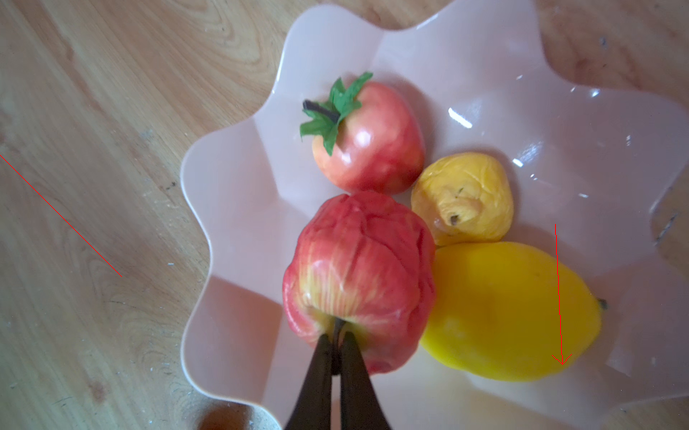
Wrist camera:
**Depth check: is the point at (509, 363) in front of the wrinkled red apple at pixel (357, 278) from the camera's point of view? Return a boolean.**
false

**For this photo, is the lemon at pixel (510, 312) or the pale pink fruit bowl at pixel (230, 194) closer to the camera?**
lemon

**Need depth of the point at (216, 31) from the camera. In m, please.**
0.208

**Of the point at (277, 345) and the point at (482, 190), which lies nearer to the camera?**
point at (482, 190)

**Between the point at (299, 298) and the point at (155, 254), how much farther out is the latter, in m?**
0.108

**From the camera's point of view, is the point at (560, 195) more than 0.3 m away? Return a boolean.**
false

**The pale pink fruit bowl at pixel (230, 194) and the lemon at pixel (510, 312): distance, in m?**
0.155

